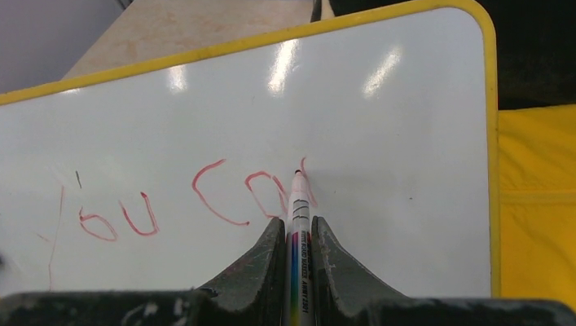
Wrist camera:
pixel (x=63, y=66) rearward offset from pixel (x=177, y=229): 50.8 centimeters
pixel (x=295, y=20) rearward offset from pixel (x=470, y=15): 44.6 centimeters
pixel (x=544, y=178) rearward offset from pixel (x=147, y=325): 27.4 centimeters
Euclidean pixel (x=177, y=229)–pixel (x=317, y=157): 10.1 centimeters
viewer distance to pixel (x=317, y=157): 19.8 centimeters
